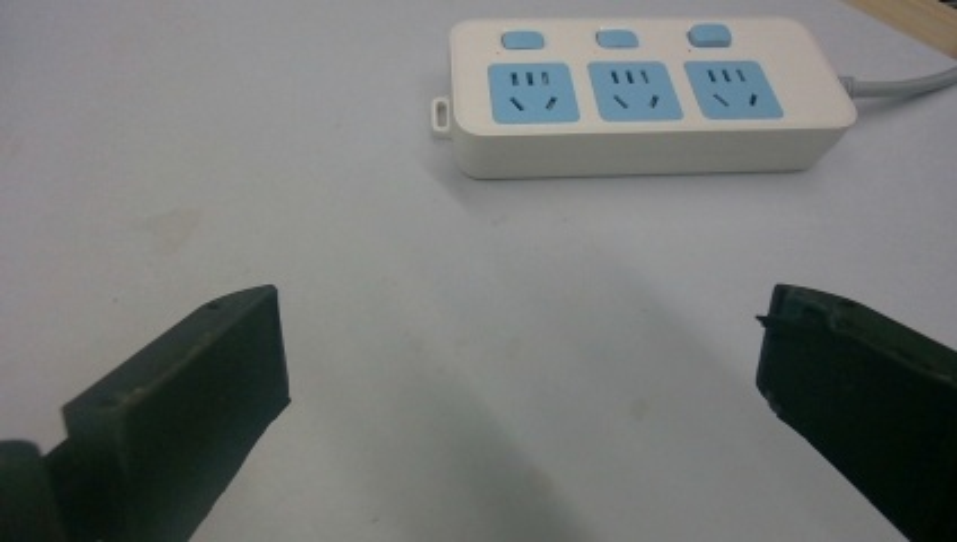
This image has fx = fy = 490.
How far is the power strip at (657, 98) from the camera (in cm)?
21.0
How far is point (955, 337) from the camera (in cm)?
18.6
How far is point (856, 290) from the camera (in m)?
0.194
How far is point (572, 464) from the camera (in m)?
0.159
